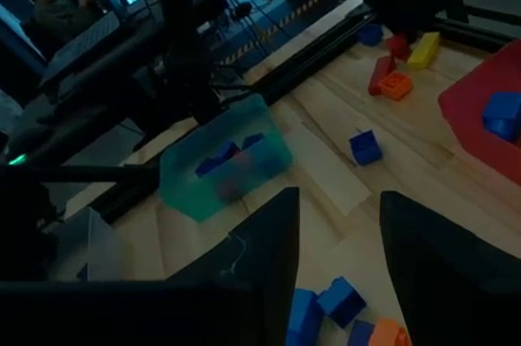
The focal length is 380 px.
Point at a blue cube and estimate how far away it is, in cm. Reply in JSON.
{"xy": [342, 303], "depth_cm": 32.3}
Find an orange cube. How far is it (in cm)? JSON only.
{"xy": [395, 85], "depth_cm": 52.0}
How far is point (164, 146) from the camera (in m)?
0.747
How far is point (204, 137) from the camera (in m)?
0.604
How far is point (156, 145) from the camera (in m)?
0.767
